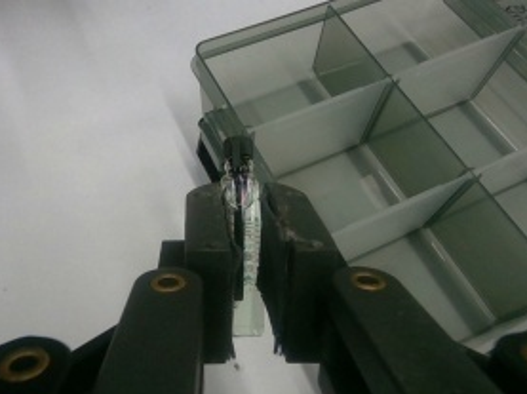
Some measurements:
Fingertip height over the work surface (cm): 5.7
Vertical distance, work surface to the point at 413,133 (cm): 3.1
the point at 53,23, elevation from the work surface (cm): 0.0
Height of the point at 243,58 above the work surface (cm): 3.0
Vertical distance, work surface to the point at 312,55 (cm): 1.6
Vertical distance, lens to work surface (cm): 16.2
